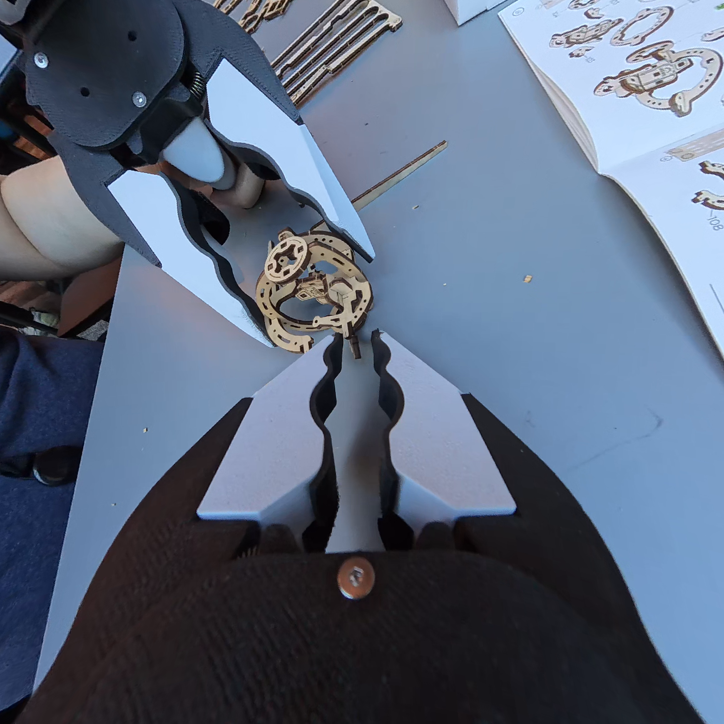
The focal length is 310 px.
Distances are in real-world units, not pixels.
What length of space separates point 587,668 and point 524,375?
10.2 centimetres

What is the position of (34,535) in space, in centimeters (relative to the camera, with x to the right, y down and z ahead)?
(-24.9, 13.2, 23.5)

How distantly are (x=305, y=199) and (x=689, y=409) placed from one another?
0.171 metres

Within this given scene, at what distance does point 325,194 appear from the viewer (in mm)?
140

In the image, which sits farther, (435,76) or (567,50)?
(435,76)

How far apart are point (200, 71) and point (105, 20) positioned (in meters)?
0.038

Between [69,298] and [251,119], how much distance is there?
0.556 metres

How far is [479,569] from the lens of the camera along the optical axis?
51mm

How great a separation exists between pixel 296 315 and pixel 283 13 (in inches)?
14.48

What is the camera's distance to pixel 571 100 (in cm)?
15.1

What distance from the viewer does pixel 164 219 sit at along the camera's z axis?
0.471 feet

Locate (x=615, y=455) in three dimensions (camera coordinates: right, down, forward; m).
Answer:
(0.090, 0.033, 0.110)

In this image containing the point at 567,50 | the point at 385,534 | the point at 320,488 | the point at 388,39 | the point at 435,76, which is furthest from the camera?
the point at 388,39

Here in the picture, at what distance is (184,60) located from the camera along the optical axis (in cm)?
13.0

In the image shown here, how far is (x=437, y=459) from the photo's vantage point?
75 mm

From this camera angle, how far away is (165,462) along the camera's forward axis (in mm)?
190

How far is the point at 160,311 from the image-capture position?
0.243 meters

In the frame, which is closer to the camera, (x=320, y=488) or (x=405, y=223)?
(x=320, y=488)

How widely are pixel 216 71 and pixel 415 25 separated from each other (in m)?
0.192

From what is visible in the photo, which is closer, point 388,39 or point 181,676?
point 181,676

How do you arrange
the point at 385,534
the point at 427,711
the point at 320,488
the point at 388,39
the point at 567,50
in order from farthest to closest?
the point at 388,39, the point at 567,50, the point at 385,534, the point at 320,488, the point at 427,711

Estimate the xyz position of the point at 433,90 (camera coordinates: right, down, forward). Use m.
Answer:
(0.047, -0.177, 0.204)

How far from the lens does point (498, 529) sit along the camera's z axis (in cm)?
6.1
